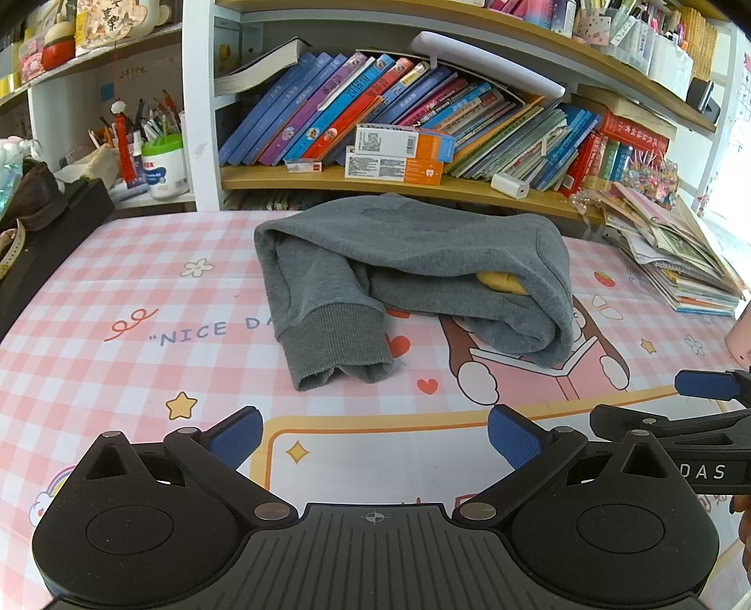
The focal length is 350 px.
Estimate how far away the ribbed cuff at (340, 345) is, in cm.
26.3
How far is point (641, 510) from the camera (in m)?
0.05
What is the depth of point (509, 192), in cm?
50.6
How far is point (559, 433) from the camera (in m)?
0.09
